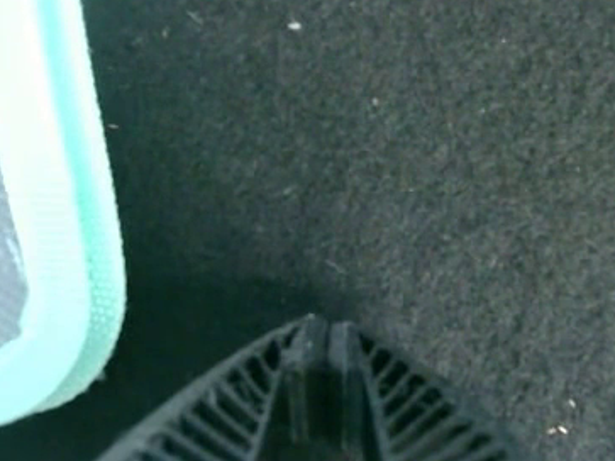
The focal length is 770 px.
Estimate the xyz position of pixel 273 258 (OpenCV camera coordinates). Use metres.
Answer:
(-0.007, 0.005, 0.151)

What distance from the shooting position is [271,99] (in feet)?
0.506

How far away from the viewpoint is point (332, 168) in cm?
15.1

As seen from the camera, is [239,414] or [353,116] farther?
[353,116]

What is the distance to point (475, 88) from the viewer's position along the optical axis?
0.489ft

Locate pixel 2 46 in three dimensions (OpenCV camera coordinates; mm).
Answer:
(-46, -28, 120)

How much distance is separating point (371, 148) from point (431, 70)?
19 mm

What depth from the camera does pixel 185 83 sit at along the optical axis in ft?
0.516

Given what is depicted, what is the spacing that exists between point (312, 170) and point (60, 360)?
2.29 inches

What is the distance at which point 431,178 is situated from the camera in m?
0.148

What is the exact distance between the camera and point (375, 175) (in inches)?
5.89

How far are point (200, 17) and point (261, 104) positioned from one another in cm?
2.2

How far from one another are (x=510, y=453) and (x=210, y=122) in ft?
0.295

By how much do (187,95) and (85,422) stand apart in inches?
2.63

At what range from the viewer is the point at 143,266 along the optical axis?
0.506 ft

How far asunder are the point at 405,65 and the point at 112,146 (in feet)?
0.200

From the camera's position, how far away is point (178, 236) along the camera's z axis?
154mm

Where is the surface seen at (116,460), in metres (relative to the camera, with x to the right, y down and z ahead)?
(-0.023, 0.028, 0.097)

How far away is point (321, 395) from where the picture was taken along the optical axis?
12.6cm

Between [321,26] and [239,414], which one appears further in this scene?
[321,26]
